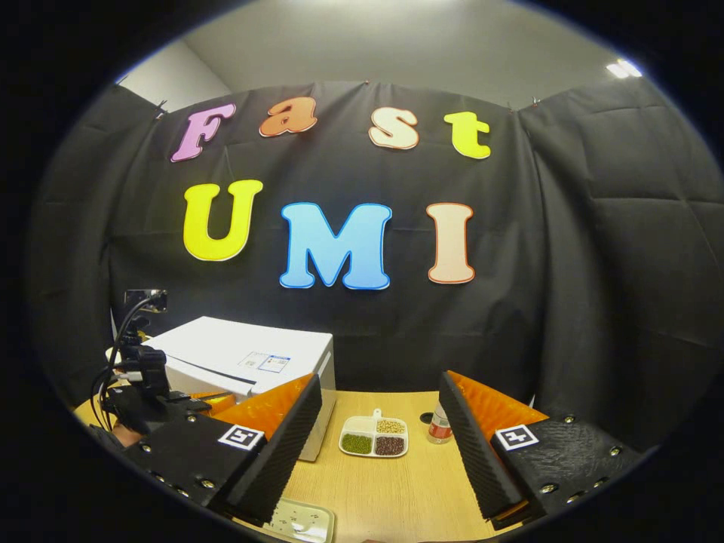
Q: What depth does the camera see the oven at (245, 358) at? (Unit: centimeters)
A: 38.7 centimeters.
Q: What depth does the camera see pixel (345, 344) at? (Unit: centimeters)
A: 71.5 centimeters.
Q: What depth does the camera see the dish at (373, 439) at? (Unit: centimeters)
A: 41.5 centimeters.
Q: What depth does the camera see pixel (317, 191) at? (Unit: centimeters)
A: 71.7 centimeters.
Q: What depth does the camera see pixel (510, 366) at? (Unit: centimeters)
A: 66.7 centimeters.
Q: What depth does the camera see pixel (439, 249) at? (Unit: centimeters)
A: 70.9 centimeters.
